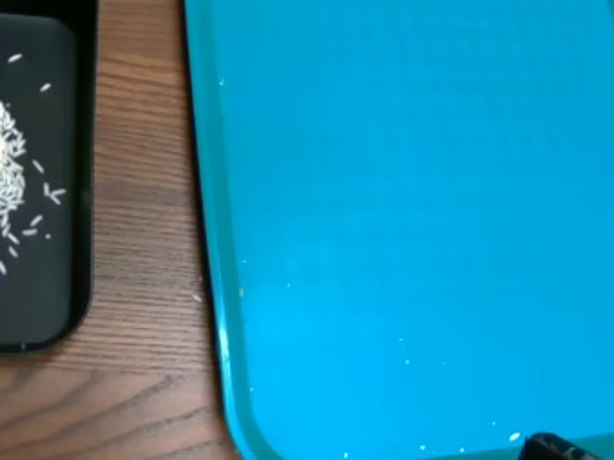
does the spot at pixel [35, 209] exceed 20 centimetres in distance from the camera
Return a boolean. True
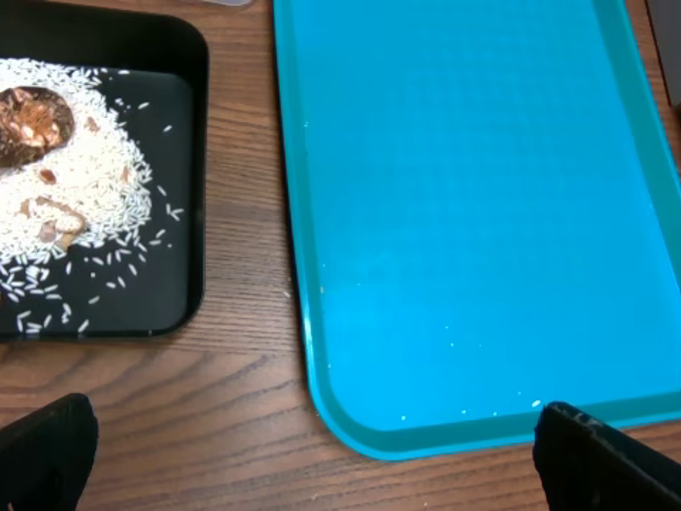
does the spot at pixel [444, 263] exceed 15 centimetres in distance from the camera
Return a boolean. True
